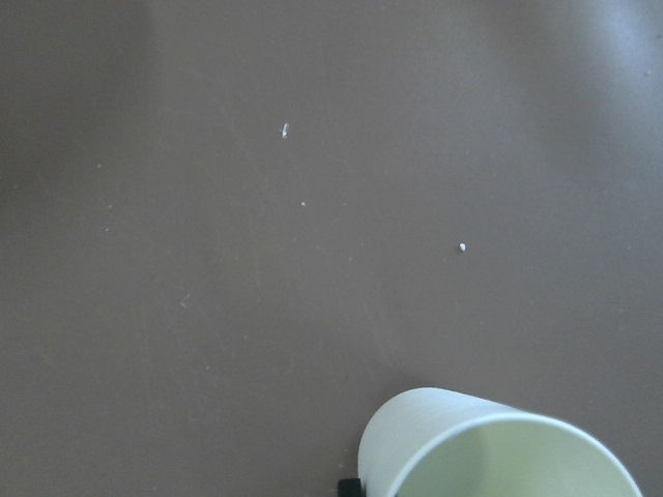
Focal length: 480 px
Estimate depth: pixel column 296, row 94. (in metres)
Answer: About 0.234 m
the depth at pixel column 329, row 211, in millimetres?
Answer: About 223 mm
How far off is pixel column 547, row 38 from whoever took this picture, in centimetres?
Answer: About 25.0 cm
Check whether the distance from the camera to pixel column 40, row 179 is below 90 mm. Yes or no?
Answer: No
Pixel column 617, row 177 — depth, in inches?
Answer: About 9.3 in
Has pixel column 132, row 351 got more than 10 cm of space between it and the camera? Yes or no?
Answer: Yes
